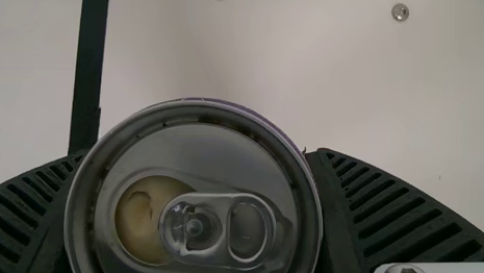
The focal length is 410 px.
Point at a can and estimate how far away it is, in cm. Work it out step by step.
Position in the image: (194, 215)
Edge pixels: (72, 268), (315, 187)
Size in the image = √((315 - 72)² + (268 - 187)²) = 256 px
Actual size ≈ 5.3 cm
Depth = focal length · actual size / size in the image = 410 · 5.3 / 256 = 8.5 cm
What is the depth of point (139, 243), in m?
0.086
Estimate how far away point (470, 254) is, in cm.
7.6
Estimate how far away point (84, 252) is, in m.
0.084
